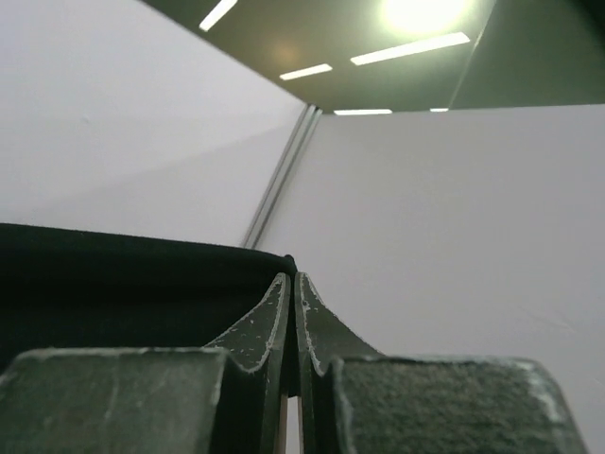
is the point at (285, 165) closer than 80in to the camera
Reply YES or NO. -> YES.
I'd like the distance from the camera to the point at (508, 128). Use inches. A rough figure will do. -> Around 18in.
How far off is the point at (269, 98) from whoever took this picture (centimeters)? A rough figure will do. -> Around 78cm.
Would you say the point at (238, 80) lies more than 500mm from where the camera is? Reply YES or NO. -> YES.
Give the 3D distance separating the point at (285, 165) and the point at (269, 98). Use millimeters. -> Around 145mm.
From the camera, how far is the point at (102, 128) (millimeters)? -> Around 629mm.
